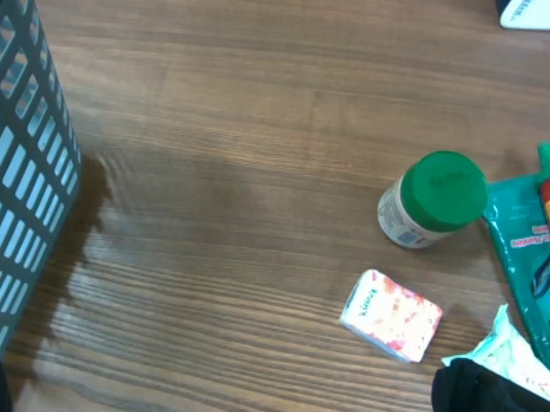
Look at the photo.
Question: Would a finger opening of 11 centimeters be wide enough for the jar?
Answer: yes

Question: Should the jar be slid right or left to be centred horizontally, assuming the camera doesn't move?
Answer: left

